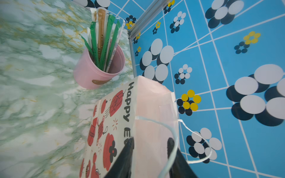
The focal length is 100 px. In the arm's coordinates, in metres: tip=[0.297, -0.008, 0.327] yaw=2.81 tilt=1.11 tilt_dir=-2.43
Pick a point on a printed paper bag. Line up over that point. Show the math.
Printed paper bag: pixel (111, 123)
Spot straight below the gripper: (74, 136)
Error right in the picture: about 0.022 m
Error up in the picture: about 0.026 m
Picture right, in the arm's axes = (cos(yaw), sin(yaw)) = (cos(2.81), sin(2.81)) = (-0.946, 0.326)
Picture up, in the arm's axes = (-sin(yaw), cos(yaw)) = (-0.326, -0.946)
Move = error right * picture right + error up * picture up = 0.022 * (-0.946, 0.326) + 0.026 * (-0.326, -0.946) = (-0.029, -0.017) m
Target = tip + move = (0.297, -0.008) + (-0.029, -0.017) = (0.268, -0.025) m
Distance to move = sqrt((-0.029)^2 + (-0.017)^2) = 0.034 m
Lined up to begin with (within 0.02 m)? 0.034 >= 0.02, so no
